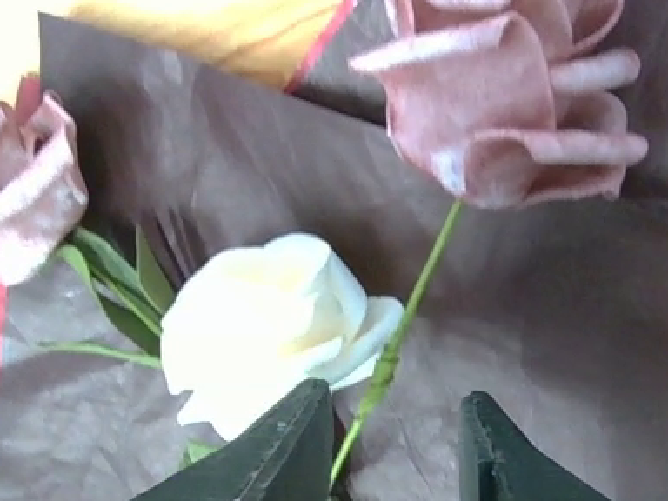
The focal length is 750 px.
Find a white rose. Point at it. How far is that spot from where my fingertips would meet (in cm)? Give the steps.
Where the fingertips would meet: pixel (392, 399), depth ~ 14.9 cm
White rose: pixel (273, 320), depth ~ 14.6 cm
Ahead = object depth - fingertip depth = 14.6 - 14.9 = -0.3 cm
Right of the fingertips ~ -2.3 cm
Down from the fingertips ~ -1.6 cm
Straight-line distance = sqrt(ahead**2 + right**2 + down**2) = sqrt((-0.3)**2 + (-2.3)**2 + (-1.6)**2) = 2.8 cm
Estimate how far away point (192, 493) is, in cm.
8.9
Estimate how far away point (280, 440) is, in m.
0.108
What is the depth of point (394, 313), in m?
0.161
